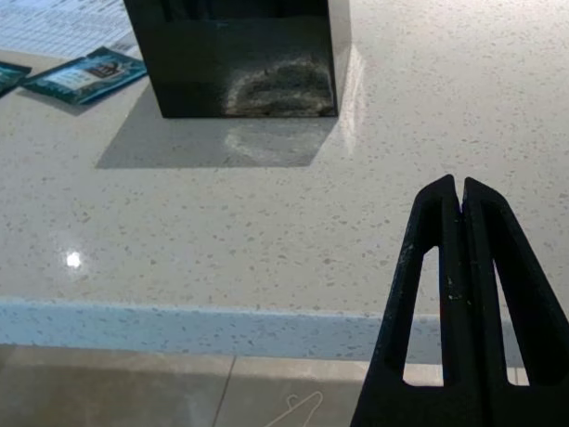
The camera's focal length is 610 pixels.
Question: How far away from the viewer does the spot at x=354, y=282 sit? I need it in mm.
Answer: about 330 millimeters

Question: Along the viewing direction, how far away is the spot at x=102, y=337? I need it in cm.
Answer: about 36.9 centimeters

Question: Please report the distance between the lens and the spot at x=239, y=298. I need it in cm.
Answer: about 33.7 centimeters

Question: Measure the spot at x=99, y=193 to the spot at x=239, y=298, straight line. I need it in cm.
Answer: about 14.5 centimeters

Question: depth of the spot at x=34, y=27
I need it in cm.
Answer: about 65.8 centimeters

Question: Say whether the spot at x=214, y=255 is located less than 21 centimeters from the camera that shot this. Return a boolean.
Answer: false

